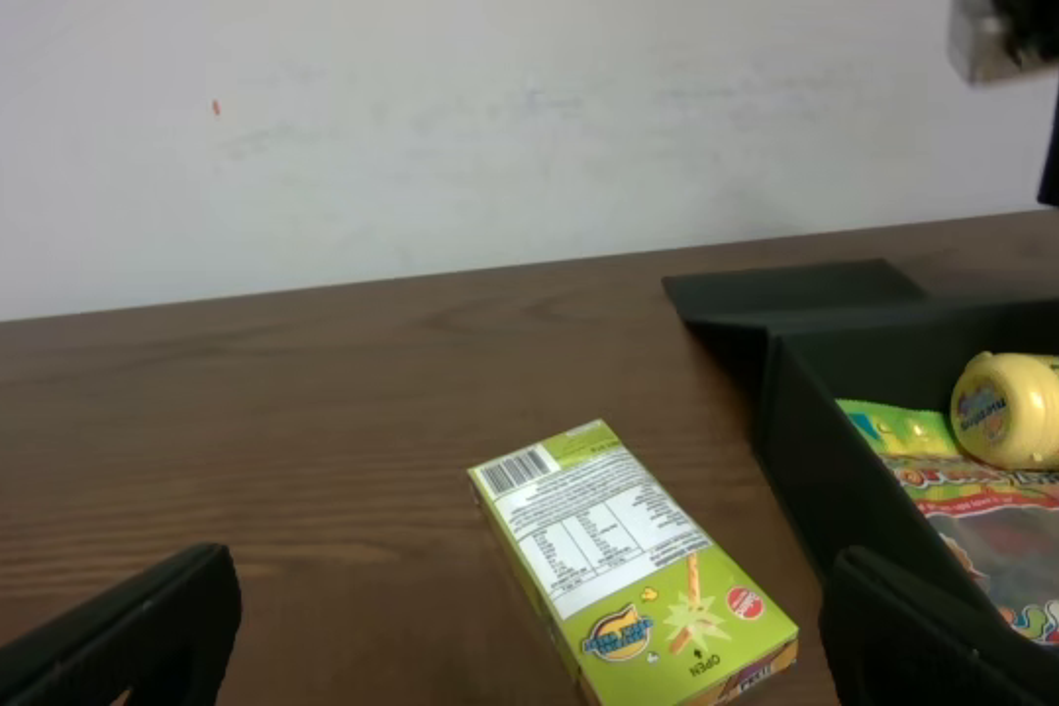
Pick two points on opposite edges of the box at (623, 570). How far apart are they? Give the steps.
Physical size ≈ 7.8 cm
Edges: (541, 619), (699, 527)
Size in pixels = √((699 − 541)² + (619 − 527)²) = 183 px
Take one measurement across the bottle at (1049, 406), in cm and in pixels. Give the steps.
Physical size ≈ 5.3 cm
Edges: (1049, 355), (1049, 469)
Size in pixels = 469 − 355 = 114 px
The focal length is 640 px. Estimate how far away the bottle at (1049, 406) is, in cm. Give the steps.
Distance = focal length × physical size ÷ size in pixels = 640 × 5.3 ÷ 114 = 29.8 cm
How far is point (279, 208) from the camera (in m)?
0.577
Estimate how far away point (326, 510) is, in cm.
35.3
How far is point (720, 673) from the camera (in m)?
0.227
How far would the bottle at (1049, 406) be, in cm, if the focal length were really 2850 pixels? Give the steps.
Distance = focal length × physical size ÷ size in pixels = 2850 × 5.3 ÷ 114 = 132.5 cm
